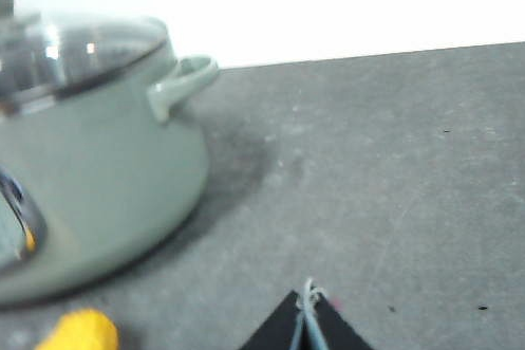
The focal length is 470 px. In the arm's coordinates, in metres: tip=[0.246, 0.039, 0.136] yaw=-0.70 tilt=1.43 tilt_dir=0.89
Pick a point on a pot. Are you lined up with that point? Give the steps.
Pot: at (70, 183)
Spot straight below the gripper: below the picture
Offset right in the picture ≈ -0.148 m
Offset up in the picture ≈ 0.156 m
Picture right, in the arm's axes = (cos(yaw), sin(yaw)) = (cos(-0.70), sin(-0.70)) = (0.765, -0.644)
Picture up, in the arm's axes = (-sin(yaw), cos(yaw)) = (0.644, 0.765)
Move = offset right × picture right + offset up × picture up = -0.148 × (0.765, -0.644) + 0.156 × (0.644, 0.765) = (-0.013, 0.215) m
Target = tip + move = (0.246, 0.039) + (-0.013, 0.215) = (0.233, 0.254) m
Distance to move = √((-0.013)² + 0.215²) = 0.215 m
Lined up (within 0.02 m)? 0.215 ≥ 0.02, so no
